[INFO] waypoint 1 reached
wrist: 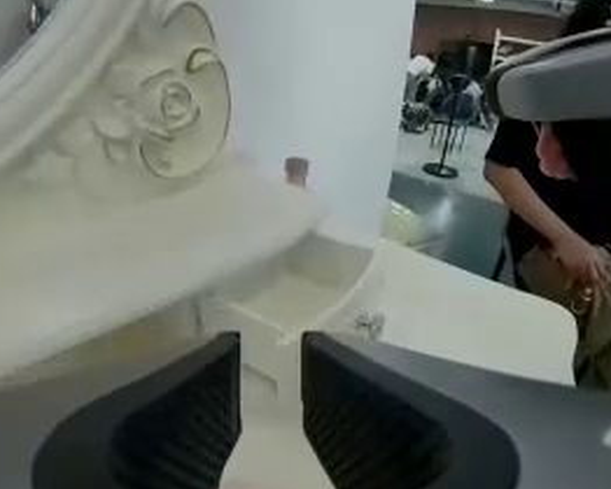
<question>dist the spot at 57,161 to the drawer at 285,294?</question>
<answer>24.8 centimeters</answer>
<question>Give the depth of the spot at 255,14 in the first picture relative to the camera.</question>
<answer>36.3 centimeters</answer>
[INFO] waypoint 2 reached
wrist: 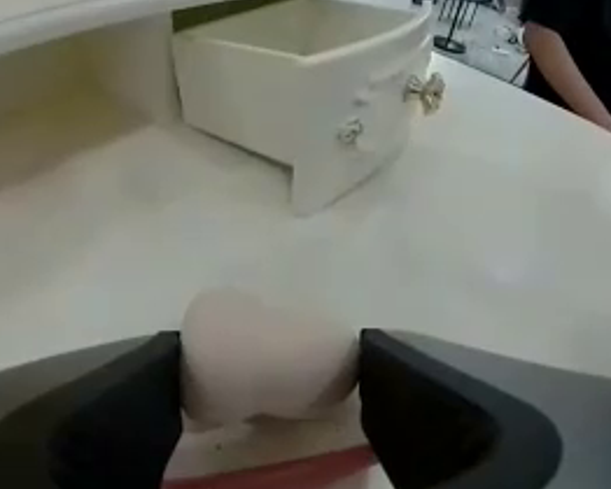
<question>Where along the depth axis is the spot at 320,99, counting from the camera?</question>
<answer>13.7 centimeters</answer>
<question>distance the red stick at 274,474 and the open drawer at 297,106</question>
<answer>13.5 centimeters</answer>
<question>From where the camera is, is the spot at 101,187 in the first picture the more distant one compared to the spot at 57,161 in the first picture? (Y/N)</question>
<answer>Y</answer>
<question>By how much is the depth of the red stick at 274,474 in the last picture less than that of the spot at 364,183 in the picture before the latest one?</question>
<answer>77.1 centimeters</answer>
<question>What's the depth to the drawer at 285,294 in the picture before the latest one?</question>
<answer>36.8 centimeters</answer>
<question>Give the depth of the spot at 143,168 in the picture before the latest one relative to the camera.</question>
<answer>30.2 centimeters</answer>
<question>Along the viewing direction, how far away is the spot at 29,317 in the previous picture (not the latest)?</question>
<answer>18.2 centimeters</answer>
